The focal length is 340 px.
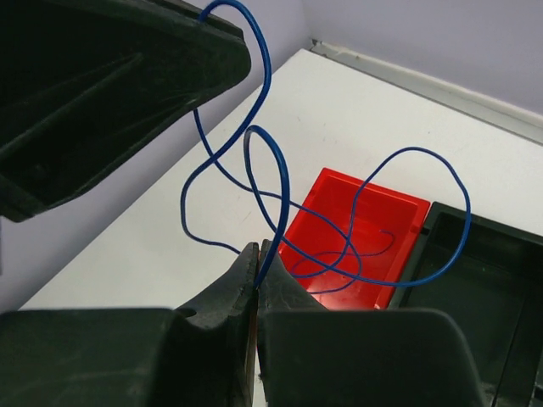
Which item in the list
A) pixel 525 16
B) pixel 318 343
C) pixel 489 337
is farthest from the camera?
pixel 525 16

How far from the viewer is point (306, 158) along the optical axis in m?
0.494

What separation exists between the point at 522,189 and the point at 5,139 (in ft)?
1.516

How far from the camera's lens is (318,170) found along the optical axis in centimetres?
47.8

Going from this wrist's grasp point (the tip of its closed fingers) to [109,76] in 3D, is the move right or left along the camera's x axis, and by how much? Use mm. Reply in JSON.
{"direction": "left", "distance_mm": 39}

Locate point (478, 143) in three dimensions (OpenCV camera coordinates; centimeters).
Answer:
(26.3, -7.9, 42.4)

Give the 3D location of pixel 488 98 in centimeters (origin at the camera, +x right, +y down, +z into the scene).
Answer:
(29.6, -14.7, 45.6)

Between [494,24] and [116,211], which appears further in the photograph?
[116,211]

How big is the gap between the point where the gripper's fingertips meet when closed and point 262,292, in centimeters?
6.0

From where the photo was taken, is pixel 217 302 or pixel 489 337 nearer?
pixel 217 302

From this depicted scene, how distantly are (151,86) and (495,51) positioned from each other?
47.4cm

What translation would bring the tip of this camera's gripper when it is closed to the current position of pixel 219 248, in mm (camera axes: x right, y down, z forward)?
(-69, 39, 316)

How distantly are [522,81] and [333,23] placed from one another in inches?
13.05

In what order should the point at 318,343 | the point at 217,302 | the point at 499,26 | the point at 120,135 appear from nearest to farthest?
the point at 318,343, the point at 217,302, the point at 120,135, the point at 499,26

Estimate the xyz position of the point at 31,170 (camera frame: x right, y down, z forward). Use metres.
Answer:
(-0.064, -0.009, 0.089)

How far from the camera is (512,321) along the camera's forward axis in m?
0.321

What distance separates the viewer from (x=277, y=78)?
0.600 meters

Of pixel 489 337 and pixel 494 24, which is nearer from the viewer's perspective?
pixel 489 337

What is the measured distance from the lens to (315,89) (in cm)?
55.8

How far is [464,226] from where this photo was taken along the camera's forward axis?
0.313 metres

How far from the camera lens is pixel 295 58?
61.0 centimetres

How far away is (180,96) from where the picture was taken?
0.106 meters

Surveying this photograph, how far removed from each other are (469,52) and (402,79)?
0.097 m

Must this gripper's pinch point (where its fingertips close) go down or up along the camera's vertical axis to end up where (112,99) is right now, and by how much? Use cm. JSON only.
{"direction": "up", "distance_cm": 4.9}

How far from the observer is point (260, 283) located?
9.6cm

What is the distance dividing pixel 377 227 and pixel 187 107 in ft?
1.096

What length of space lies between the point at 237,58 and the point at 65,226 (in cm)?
54.0
